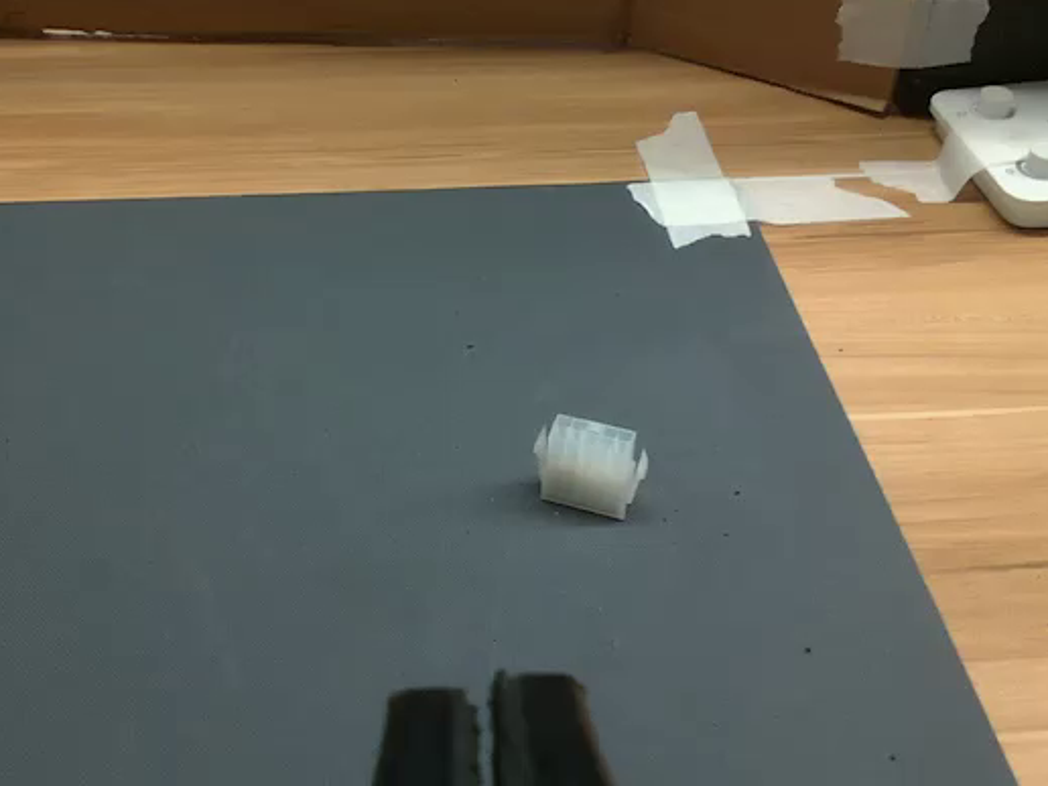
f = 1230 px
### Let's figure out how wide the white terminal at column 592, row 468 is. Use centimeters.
3.0 centimeters

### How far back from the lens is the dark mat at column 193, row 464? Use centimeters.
36.3 centimeters

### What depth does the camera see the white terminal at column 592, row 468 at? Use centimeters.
33.6 centimeters

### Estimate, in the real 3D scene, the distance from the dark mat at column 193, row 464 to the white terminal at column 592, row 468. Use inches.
4.6 inches

